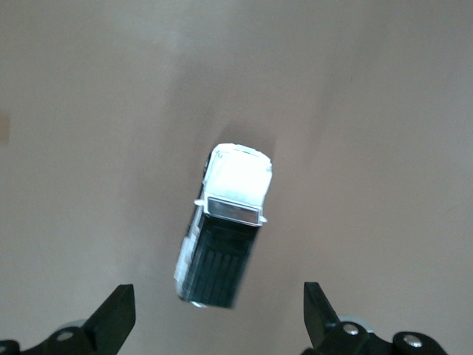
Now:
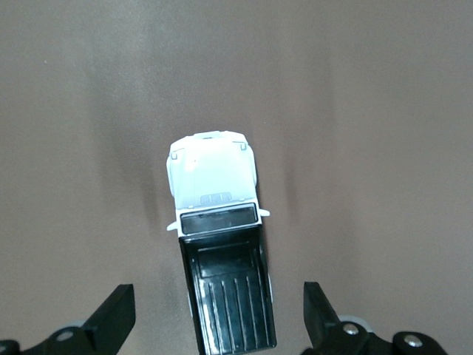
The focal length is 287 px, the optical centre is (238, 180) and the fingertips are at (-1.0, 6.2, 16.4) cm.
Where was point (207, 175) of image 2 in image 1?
[236, 178]
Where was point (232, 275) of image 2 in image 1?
[227, 251]
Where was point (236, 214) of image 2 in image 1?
[244, 212]
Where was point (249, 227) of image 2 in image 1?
[250, 225]
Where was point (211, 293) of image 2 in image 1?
[207, 256]
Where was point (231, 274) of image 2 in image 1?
[227, 250]
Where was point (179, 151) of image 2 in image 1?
[225, 153]
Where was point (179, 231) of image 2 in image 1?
[205, 208]
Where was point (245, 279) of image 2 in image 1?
[233, 257]
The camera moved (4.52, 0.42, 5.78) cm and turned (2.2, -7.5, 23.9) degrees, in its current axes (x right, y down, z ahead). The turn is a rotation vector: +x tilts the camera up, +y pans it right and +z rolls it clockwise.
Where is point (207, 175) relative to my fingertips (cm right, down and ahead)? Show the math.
Same point in image 1: (236, 178)
Lens distortion: small
Corrected for the turn = (236, 178) rotated by (-2.2, 7.5, -23.9) degrees = (274, 182)
Parallax in x = 274 - 207 = 67 px
Pixels from centre = 274 - 238 = 36 px
Depth = (focal length * move right - pixels from centre * move ahead) / parallax = (287 * 4.52 - 36 * 5.78) / 67 = (1297.24 - 208.08) / 67 = 1089.16 / 67 = 16.3 cm
Right of the camera = (x - centre x) * depth / focal length = (207 - 238) * 16.3 / 287 = -1.8 cm
Down from the camera = (y - centre y) * depth / focal length = (175 - 180) * 16.3 / 287 = -0.3 cm
From the fingertips = (right, down, depth) - fingertips = (-1.8, -0.3, 16.3) - (-1.0, 6.2, 16.4) = (-0.8, -6.5, -0.1) cm
Between the fingers? no
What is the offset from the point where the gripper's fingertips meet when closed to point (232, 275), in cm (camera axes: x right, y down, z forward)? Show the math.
Same point in image 1: (227, 251)
Lens distortion: small
Corrected for the turn = (227, 251) rotated by (-2.2, 7.5, -23.9) degrees = (296, 254)
Parallax in x = 296 - 232 = 64 px
Pixels from centre = 296 - 238 = 58 px
Depth = (focal length * move right - pixels from centre * move ahead) / parallax = (287 * 4.52 - 58 * 5.78) / 64 = (1297.24 - 335.24) / 64 = 962 / 64 = 15.0 cm
Right of the camera = (x - centre x) * depth / focal length = (232 - 238) * 15.0 / 287 = -0.3 cm
Down from the camera = (y - centre y) * depth / focal length = (275 - 180) * 15.0 / 287 = 5.0 cm
From the fingertips = (right, down, depth) - fingertips = (-0.3, 5.0, 15.0) - (-1.0, 6.2, 16.4) = (0.7, -1.2, -1.4) cm
Between the fingers? maybe
